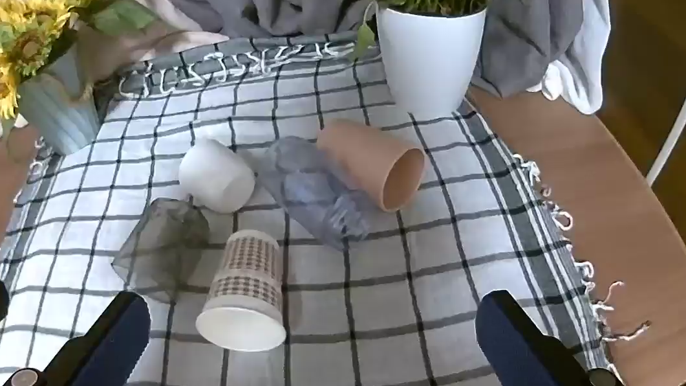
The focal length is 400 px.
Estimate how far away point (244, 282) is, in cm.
30.5
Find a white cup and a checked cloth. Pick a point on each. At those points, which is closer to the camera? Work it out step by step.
White cup: pixel (216, 175), depth ≈ 40.3 cm
Checked cloth: pixel (370, 382), depth ≈ 29.4 cm
Depths: 29.4 < 40.3
Closer: checked cloth
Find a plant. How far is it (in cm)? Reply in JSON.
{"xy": [432, 39], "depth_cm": 41.5}
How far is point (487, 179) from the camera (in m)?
0.425
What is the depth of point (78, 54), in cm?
49.2
